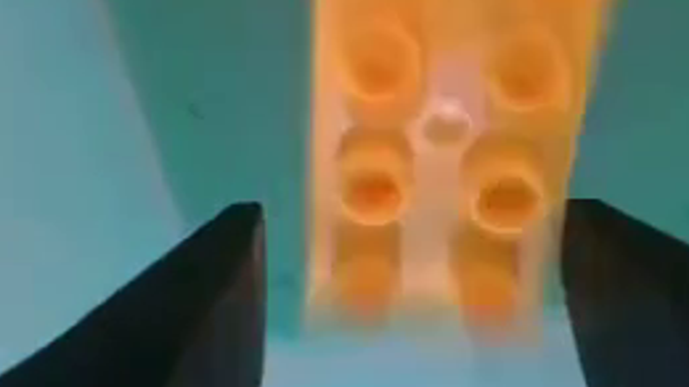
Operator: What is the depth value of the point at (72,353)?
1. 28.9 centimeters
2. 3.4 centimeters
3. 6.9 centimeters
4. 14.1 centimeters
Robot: 3
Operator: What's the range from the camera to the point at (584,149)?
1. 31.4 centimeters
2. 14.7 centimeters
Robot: 2
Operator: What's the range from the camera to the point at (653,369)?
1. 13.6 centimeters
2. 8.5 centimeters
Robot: 2
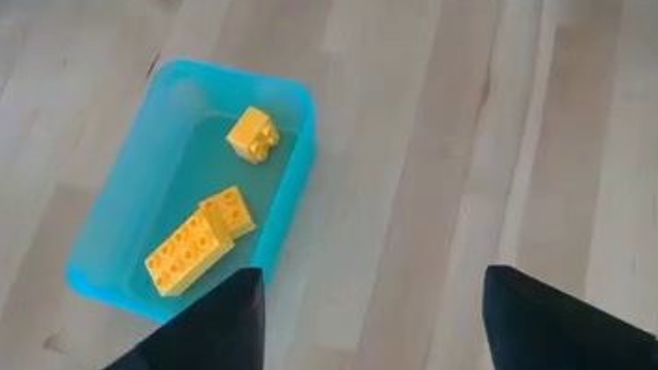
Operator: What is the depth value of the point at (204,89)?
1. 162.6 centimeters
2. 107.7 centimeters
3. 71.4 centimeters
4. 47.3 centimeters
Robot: 4
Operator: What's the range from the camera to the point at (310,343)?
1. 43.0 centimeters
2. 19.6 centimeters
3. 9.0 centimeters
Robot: 1
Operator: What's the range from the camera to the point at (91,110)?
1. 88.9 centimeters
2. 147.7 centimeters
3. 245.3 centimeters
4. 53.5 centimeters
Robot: 4
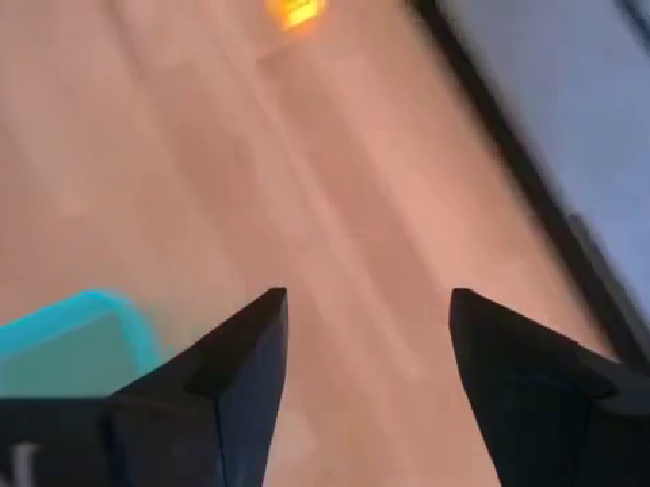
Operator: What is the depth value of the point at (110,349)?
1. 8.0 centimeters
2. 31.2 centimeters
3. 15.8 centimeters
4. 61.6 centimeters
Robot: 2
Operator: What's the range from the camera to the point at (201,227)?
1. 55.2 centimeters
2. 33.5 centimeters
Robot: 2
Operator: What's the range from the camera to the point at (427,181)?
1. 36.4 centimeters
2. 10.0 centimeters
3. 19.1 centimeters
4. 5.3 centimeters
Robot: 1
